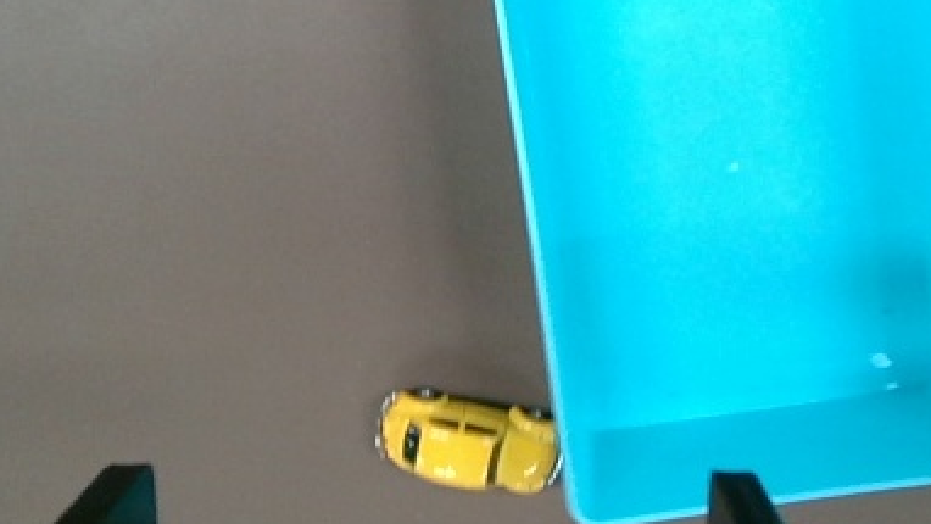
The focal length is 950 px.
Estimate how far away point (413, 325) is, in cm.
58.0
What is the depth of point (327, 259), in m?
0.577
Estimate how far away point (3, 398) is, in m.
0.593
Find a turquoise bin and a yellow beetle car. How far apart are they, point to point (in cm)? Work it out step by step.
Turquoise bin: at (754, 49), depth ≈ 55.4 cm
Yellow beetle car: at (474, 444), depth ≈ 55.1 cm
Gap across the image ≈ 28.4 cm
Depth gap = 55.4 − 55.1 = 0.3 cm
Total distance = √(gap across the image² + depth gap²) = √(28.4² + 0.3²) = 28.4 cm
